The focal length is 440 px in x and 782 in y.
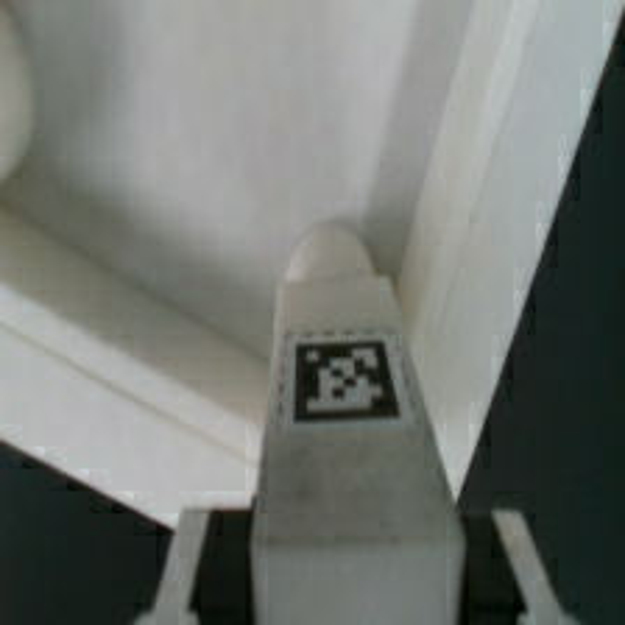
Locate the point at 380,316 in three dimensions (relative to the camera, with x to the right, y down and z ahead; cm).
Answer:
(1.4, 0.1, 9.8)

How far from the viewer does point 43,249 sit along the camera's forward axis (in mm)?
139

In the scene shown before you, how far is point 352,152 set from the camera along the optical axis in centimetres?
14.1

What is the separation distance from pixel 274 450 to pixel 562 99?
91mm

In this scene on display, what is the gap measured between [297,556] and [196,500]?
84mm

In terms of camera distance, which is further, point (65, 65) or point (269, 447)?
point (65, 65)

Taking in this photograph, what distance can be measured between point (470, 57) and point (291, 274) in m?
0.064

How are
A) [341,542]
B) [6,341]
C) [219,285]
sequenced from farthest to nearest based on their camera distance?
[219,285], [6,341], [341,542]

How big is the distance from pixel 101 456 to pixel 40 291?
0.032 metres

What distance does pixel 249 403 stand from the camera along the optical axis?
138 mm

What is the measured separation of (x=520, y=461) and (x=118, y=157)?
15.5 cm

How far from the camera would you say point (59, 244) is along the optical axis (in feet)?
0.473

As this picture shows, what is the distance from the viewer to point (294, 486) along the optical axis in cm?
6.8

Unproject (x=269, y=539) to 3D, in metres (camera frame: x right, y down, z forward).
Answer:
(-0.007, 0.018, 0.062)

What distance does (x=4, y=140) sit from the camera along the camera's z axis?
0.404ft

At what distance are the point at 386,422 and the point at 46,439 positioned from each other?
0.108m

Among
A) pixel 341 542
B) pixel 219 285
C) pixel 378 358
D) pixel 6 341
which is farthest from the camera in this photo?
pixel 219 285

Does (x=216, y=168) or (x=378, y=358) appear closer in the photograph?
(x=378, y=358)

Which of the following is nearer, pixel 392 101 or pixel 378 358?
pixel 378 358

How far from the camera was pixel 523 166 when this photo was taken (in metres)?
0.116

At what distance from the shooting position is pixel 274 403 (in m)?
0.080

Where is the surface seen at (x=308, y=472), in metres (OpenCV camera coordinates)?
(-0.001, 0.015, 0.069)

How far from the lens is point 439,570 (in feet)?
0.204
